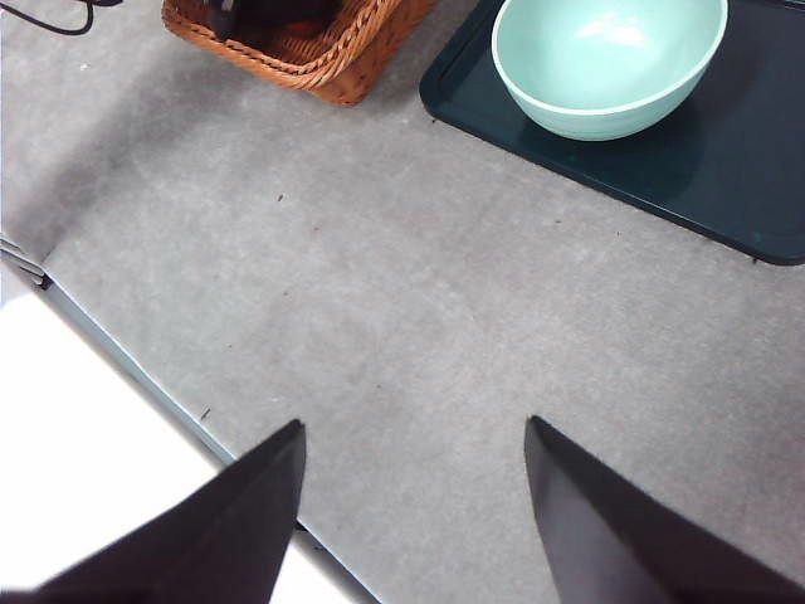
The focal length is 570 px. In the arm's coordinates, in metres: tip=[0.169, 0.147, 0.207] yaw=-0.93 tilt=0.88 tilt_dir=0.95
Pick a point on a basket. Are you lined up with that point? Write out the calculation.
Basket: pixel (336, 66)
Where the gripper would land if lowered vertically: (542, 516)
Error right in the image ≈ -0.091 m
Error up in the image ≈ 0.258 m
Image right, in the arm's axes = (cos(yaw), sin(yaw)) = (cos(-0.93), sin(-0.93)) = (0.598, -0.802)
Image up, in the arm's axes = (-sin(yaw), cos(yaw)) = (0.802, 0.598)
Move = error right × image right + error up × image up = -0.091 × (0.598, -0.802) + 0.258 × (0.802, 0.598) = (0.152, 0.227) m
Goal = tip + move = (0.169, 0.147) + (0.152, 0.227) = (0.321, 0.374) m
Length of the move = √(0.152² + 0.227²) = 0.273 m
Lined up (within 0.02 m)? 0.273 ≥ 0.02, so no
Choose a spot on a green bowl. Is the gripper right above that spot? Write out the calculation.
Green bowl: pixel (596, 69)
Where the gripper would land if lowered vertically: (542, 516)
Error right in the image ≈ 0.061 m
Error up in the image ≈ 0.260 m
Image right, in the arm's axes = (cos(yaw), sin(yaw)) = (cos(-0.93), sin(-0.93)) = (0.598, -0.802)
Image up, in the arm's axes = (-sin(yaw), cos(yaw)) = (0.802, 0.598)
Move = error right × image right + error up × image up = 0.061 × (0.598, -0.802) + 0.260 × (0.802, 0.598) = (0.245, 0.107) m
Goal = tip + move = (0.169, 0.147) + (0.245, 0.107) = (0.414, 0.254) m
Length of the move = √(0.245² + 0.107²) = 0.267 m
Lined up (within 0.02 m)? 0.267 ≥ 0.02, so no
